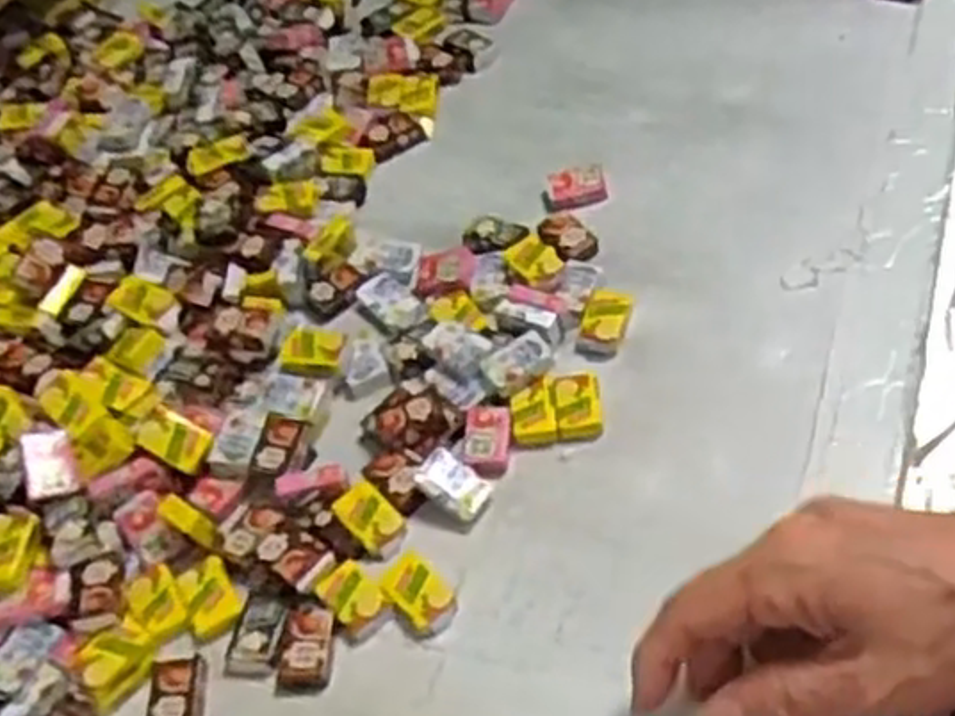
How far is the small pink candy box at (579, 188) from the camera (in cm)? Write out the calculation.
Edge pixels: (542, 193), (608, 185)
True size: about 2.9 cm
Size in the image = sqrt((608 - 542)^2 + (193 - 185)^2) = 66 px
Focal length: about 1200 px
Distance = focal length * true size / size in the image = 1200 * 2.9 / 66 = 52.7 cm
